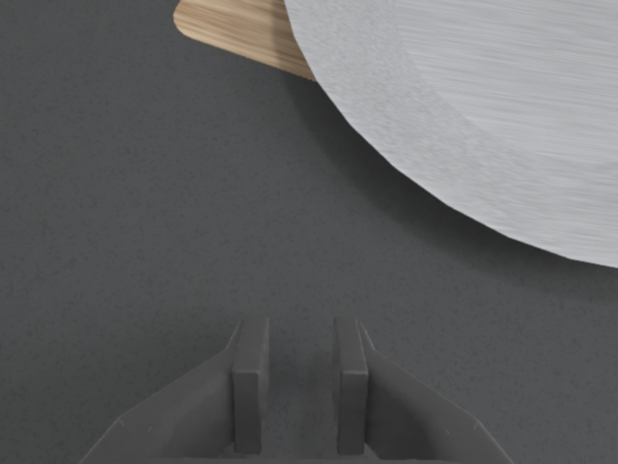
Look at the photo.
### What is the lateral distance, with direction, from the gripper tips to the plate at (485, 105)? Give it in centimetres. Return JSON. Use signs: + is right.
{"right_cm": 7.8}

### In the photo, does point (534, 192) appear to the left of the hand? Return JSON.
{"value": false}

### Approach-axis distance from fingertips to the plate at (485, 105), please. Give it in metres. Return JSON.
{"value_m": 0.087}

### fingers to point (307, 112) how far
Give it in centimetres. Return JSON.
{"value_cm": 9.9}

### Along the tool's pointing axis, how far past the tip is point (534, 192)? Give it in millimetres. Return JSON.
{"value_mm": 51}

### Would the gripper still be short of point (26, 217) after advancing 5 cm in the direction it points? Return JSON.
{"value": false}

